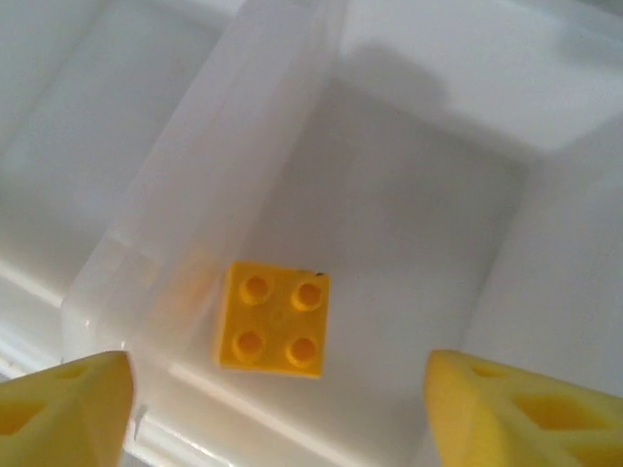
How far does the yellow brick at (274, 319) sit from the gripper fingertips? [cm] Around 4.5 centimeters.
